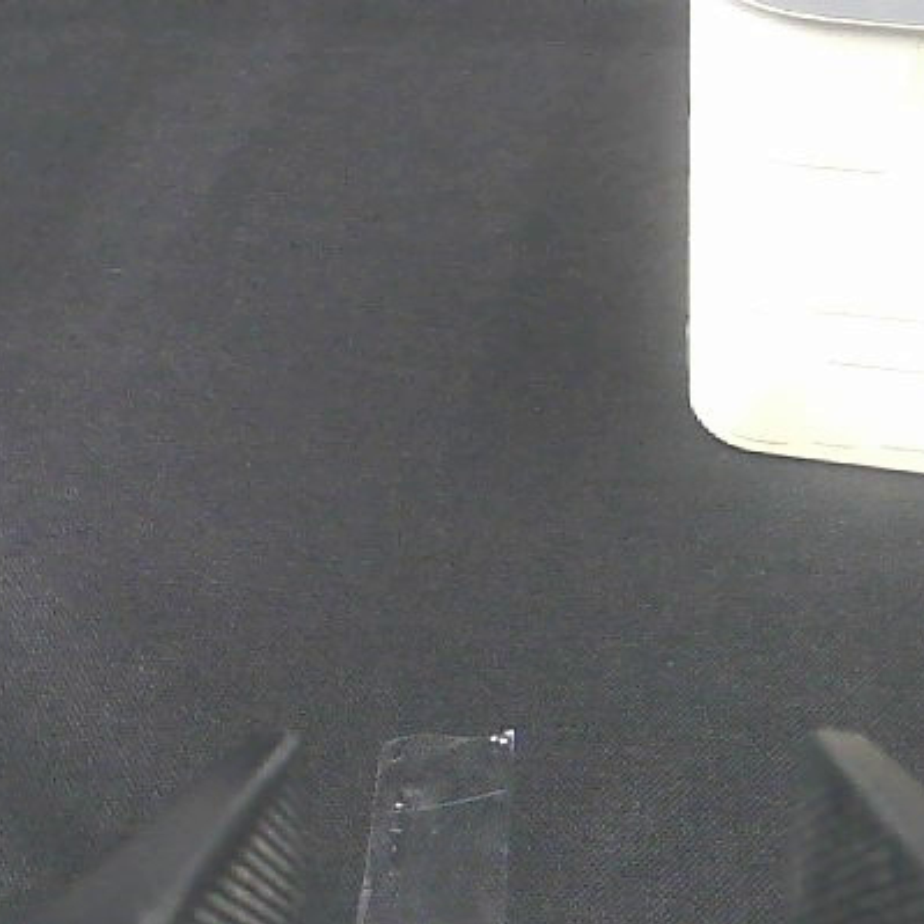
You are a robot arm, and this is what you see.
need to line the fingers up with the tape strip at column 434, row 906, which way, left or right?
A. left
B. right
A.
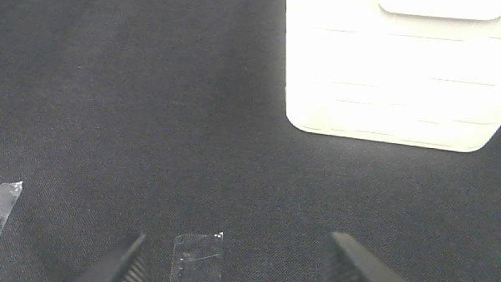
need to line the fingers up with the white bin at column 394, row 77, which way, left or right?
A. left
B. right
B.
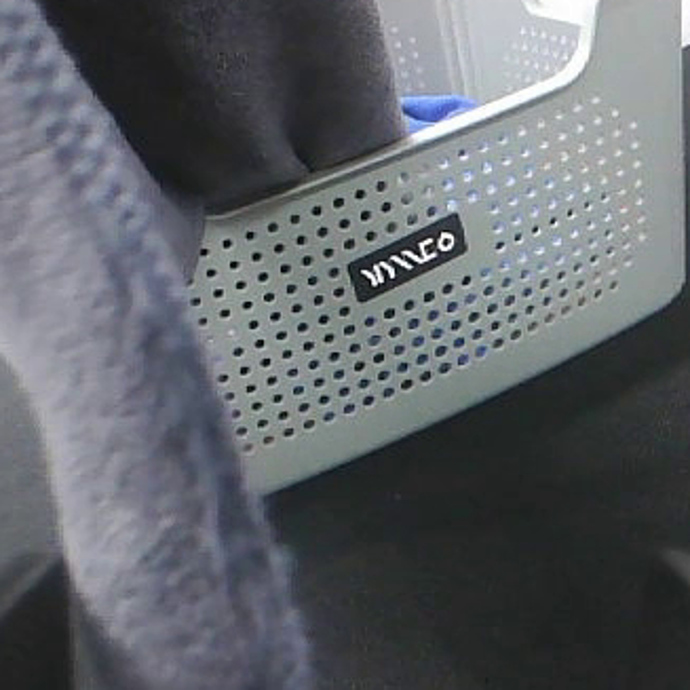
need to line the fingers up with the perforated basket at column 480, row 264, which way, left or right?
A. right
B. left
A.
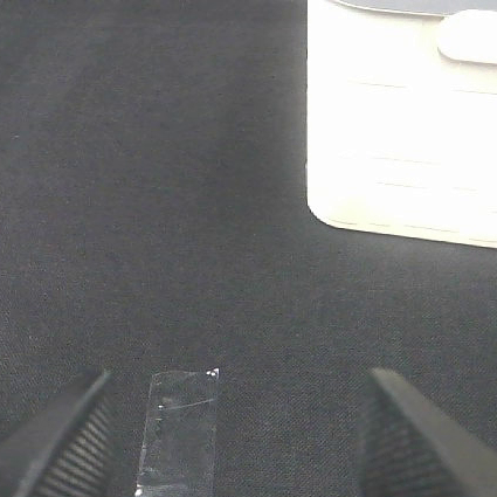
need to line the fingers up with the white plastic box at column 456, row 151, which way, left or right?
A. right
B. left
A.
